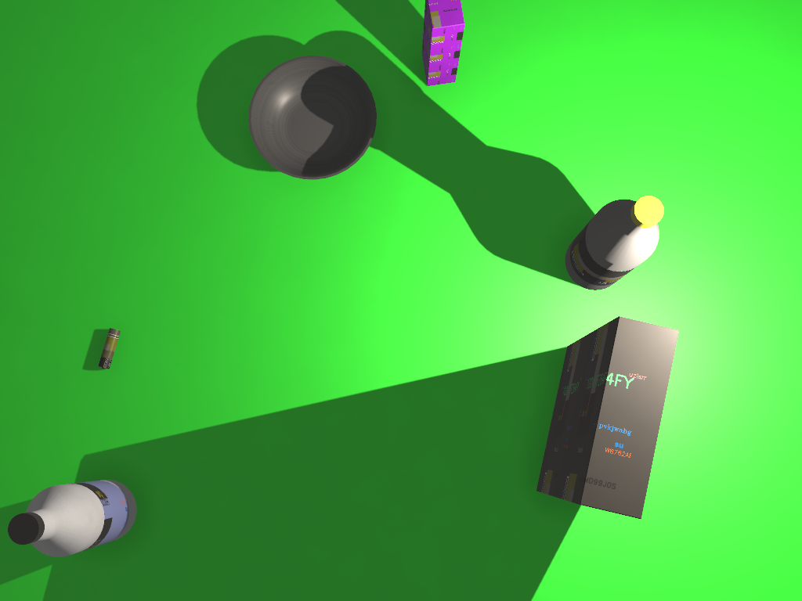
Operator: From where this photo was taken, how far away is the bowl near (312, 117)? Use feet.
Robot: 4.6 feet
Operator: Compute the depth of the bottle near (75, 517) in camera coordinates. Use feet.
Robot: 3.7 feet
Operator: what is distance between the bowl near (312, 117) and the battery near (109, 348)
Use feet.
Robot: 1.3 feet
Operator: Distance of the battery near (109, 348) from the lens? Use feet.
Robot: 4.4 feet
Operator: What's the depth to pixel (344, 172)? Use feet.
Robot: 4.6 feet
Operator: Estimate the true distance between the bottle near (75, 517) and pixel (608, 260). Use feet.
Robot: 2.1 feet
